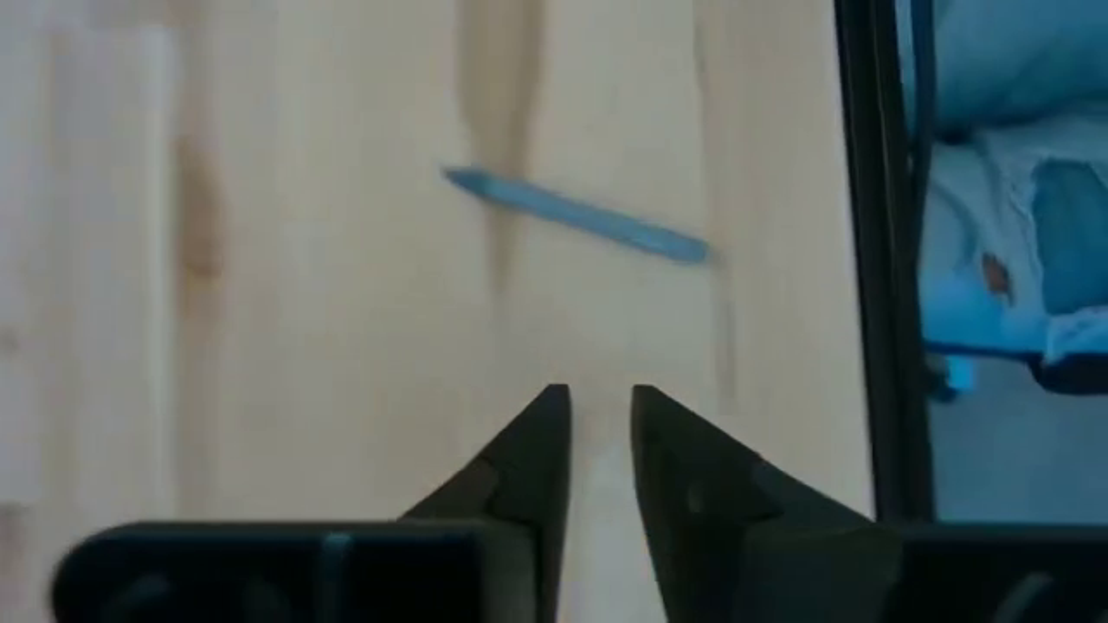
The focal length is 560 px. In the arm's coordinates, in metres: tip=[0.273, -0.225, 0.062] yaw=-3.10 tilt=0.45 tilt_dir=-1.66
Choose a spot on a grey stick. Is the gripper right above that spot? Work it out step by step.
Grey stick: pixel (572, 215)
Going straight down, the gripper lands at: (575, 395)
Offset right in the image ≈ -0.002 m
Offset up in the image ≈ 0.060 m
Image right, in the arm's axes = (cos(yaw), sin(yaw)) = (cos(-3.10), sin(-3.10)) = (-0.999, -0.042)
Image up, in the arm's axes = (-sin(yaw), cos(yaw)) = (0.042, -0.999)
Move = offset right × image right + offset up × image up = -0.002 × (-0.999, -0.042) + 0.060 × (0.042, -0.999) = (0.005, -0.060) m
Goal = tip + move = (0.273, -0.225) + (0.005, -0.060) = (0.278, -0.285) m
Length of the move = √(0.005² + (-0.060)²) = 0.060 m
Lined up (within 0.02 m)? 0.060 ≥ 0.02, so no
